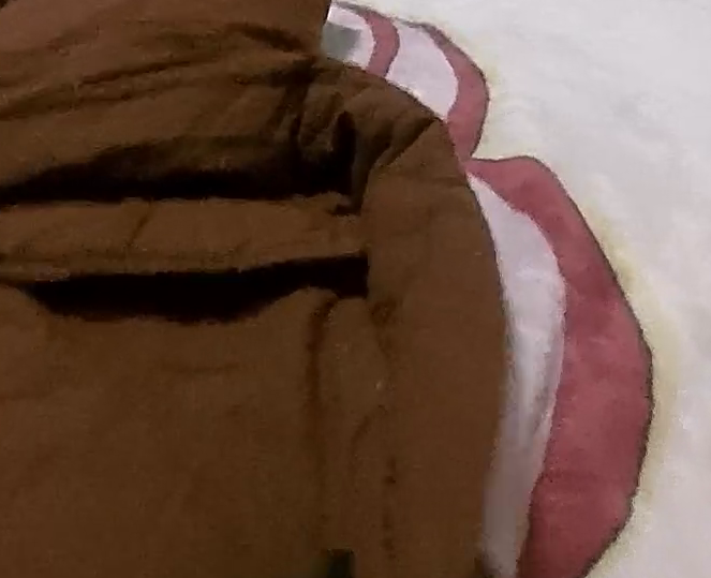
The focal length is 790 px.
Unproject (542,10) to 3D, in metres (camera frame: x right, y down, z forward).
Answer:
(0.109, -0.170, 0.456)

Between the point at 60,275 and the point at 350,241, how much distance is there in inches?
3.26

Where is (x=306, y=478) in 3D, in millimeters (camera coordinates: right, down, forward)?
(-11, 40, 168)

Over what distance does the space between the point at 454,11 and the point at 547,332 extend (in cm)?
29.4

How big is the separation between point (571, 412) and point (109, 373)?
12.0 cm

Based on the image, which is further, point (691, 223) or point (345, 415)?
point (691, 223)

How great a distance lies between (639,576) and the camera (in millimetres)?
165

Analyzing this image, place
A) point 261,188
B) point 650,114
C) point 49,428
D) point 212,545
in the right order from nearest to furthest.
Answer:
point 212,545 → point 49,428 → point 261,188 → point 650,114

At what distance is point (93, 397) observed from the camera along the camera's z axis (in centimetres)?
18.7

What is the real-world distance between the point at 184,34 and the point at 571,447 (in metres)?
0.194

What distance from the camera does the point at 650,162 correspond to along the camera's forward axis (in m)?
0.313

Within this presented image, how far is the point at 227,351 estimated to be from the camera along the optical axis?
7.98 inches

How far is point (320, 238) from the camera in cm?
23.0

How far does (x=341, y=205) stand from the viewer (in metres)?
0.251

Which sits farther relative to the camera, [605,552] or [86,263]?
[86,263]

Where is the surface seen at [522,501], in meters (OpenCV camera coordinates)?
(0.039, 0.050, 0.182)

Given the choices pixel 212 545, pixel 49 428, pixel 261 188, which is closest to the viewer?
pixel 212 545

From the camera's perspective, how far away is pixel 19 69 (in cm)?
27.3

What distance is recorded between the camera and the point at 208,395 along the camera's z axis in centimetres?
18.8

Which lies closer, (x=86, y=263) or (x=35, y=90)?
(x=86, y=263)

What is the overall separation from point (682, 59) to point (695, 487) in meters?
0.291

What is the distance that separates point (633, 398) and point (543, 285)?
46mm

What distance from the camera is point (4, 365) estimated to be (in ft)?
0.644
